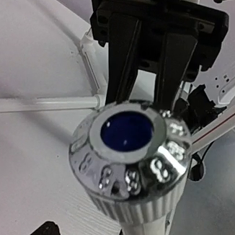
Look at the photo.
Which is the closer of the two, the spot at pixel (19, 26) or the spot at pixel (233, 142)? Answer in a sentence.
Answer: I'd say the spot at pixel (19, 26).
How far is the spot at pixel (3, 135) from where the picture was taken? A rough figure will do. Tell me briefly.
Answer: About 42 cm.
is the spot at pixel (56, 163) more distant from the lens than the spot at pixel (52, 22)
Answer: no
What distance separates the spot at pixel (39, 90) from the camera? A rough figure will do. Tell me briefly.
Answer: Looks like 51 cm.
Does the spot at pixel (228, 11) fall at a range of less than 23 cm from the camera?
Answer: no
